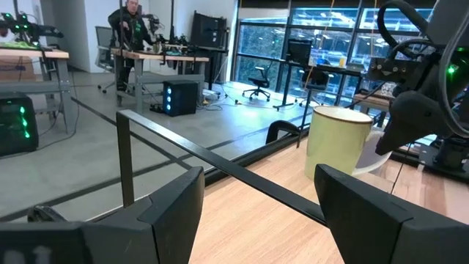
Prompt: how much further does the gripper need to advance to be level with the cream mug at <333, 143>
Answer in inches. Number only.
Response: 9.4

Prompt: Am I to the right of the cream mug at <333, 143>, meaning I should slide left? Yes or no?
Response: no

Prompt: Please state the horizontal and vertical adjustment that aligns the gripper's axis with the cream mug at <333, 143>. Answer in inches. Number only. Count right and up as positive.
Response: 5.4, -3.2

